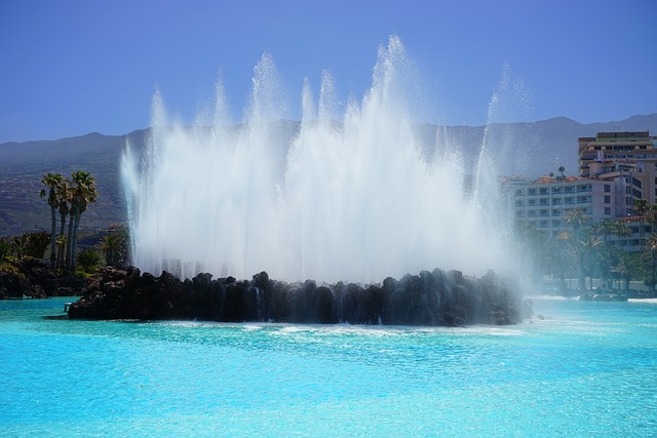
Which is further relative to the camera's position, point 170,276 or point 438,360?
point 170,276

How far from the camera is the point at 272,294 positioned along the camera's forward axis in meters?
36.3

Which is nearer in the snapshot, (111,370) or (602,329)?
(111,370)

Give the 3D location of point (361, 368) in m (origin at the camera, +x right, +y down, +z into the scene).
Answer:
(1.01, 4.55, 21.08)

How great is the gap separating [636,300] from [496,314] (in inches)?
1778

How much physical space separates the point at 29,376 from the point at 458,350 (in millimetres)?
14237

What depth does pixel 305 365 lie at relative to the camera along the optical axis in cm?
2173

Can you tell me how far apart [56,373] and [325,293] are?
16624 mm

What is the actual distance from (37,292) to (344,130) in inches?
1608

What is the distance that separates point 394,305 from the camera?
113 feet

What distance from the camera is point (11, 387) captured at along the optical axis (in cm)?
1830

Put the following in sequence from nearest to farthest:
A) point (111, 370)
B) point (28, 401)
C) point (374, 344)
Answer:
point (28, 401)
point (111, 370)
point (374, 344)

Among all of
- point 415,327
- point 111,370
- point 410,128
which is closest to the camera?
point 111,370

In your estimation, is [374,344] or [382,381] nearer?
[382,381]

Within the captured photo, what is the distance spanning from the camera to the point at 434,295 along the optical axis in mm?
34312

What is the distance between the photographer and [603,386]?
1875 cm

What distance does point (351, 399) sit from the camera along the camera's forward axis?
16859 millimetres

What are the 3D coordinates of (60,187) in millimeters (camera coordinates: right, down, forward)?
(-29956, -3551, 77562)

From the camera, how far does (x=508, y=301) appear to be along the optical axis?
119 ft

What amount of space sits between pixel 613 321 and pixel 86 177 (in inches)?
2340

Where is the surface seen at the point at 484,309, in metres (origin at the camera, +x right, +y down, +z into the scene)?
(7.91, 4.59, 35.34)

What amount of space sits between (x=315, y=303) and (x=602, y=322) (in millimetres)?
16712

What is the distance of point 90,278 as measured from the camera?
44812mm
